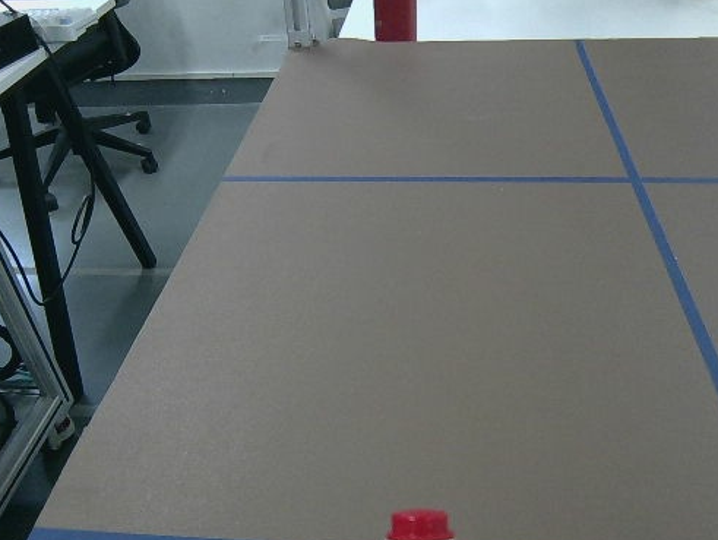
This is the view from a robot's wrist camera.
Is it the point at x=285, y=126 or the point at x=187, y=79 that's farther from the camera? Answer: point at x=187, y=79
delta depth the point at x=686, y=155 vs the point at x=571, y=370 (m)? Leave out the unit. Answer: 0.22
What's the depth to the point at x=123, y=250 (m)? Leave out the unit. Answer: 2.13
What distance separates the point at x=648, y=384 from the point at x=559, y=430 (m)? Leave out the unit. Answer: 0.07
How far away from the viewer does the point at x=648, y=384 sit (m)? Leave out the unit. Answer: 0.43
